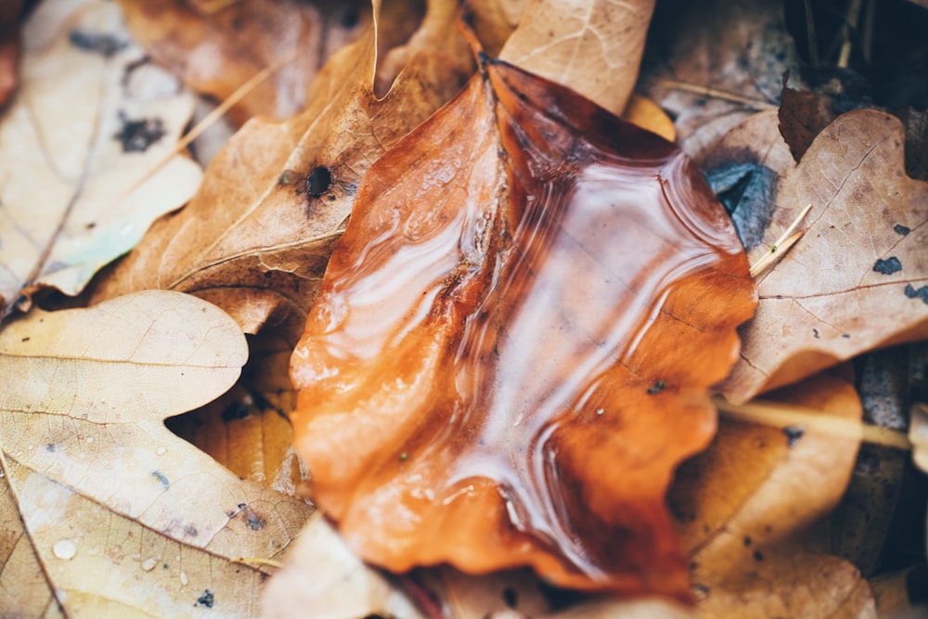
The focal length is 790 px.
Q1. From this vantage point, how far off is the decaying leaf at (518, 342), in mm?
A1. 105 mm

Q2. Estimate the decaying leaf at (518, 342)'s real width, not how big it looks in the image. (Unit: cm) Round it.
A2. 6 cm

